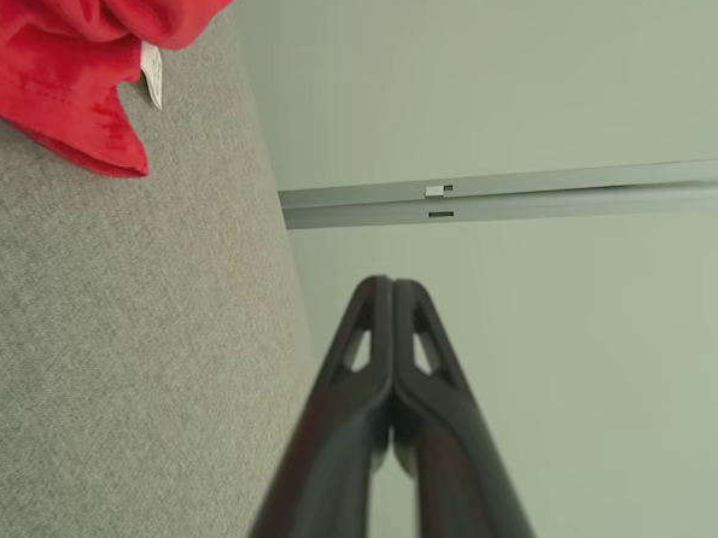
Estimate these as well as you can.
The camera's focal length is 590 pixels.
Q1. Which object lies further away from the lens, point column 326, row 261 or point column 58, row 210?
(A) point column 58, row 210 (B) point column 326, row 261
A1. B

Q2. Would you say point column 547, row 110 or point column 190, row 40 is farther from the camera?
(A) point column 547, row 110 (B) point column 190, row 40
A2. A

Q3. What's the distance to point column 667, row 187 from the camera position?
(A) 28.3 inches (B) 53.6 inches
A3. A

